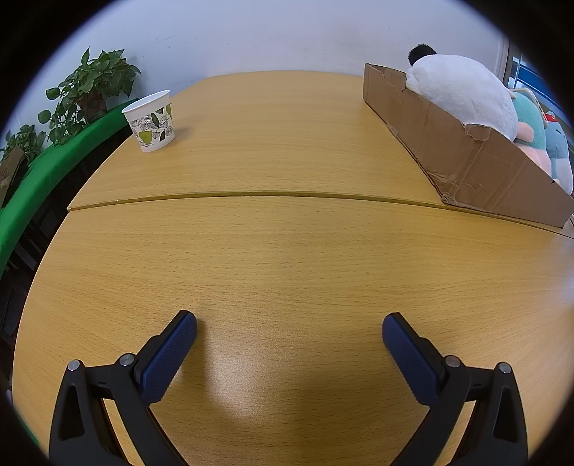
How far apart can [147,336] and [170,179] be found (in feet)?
0.482

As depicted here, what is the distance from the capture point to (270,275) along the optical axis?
5.02 inches

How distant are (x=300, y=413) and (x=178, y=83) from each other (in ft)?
3.243

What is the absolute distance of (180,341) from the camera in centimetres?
8.5

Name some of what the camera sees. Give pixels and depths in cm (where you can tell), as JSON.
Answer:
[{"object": "wooden table", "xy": [280, 258], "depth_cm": 13.4}, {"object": "black ear", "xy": [422, 53]}, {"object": "green ledge", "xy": [54, 165]}, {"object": "brown cardboard box", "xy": [466, 158], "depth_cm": 12.4}]

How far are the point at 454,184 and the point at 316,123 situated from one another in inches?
7.36

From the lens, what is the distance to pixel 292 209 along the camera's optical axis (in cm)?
15.7

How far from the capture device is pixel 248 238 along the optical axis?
14.3 cm

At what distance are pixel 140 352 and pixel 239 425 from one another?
0.191ft

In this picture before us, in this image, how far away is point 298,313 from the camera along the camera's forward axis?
0.373 ft

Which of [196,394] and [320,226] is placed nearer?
[196,394]

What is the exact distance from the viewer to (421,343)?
2.82 inches

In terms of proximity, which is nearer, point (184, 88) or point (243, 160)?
point (243, 160)

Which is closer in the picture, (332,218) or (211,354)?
(211,354)

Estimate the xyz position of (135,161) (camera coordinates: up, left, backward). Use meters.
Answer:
(0.110, 0.194, -0.215)

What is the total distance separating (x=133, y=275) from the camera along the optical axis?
126 mm

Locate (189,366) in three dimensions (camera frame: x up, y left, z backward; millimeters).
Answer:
(-63, 52, -96)

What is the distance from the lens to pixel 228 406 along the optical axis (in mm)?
85
